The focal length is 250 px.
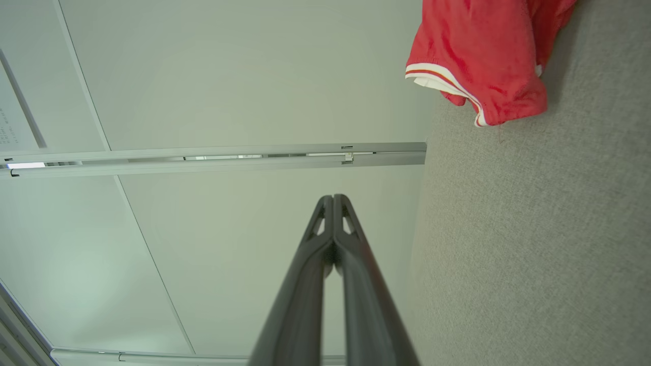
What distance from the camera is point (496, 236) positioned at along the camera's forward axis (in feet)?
0.695

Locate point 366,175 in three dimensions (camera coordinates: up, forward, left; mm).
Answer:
(13, 590, -96)

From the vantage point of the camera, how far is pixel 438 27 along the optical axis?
0.207m

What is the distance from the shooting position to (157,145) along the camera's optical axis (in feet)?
1.718

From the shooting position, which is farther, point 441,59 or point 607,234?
point 441,59

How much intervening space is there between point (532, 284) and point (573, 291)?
3.2 cm

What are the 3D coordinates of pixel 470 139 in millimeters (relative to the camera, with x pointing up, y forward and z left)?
(41, 243, -140)

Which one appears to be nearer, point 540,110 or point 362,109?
point 540,110

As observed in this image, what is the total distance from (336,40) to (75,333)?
1245mm

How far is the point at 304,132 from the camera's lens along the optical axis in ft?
1.695

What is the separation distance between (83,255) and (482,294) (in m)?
0.887

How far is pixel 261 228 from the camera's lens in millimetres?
607

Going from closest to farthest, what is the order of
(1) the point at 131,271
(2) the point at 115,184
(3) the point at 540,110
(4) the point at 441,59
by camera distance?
(3) the point at 540,110, (4) the point at 441,59, (2) the point at 115,184, (1) the point at 131,271

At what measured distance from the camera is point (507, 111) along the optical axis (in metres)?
0.164

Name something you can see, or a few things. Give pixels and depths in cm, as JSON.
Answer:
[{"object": "aluminium rail", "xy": [218, 164], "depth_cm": 54.2}]

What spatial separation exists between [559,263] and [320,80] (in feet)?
1.433

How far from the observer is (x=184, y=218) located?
1.954 feet

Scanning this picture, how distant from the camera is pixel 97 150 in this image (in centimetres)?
52.8
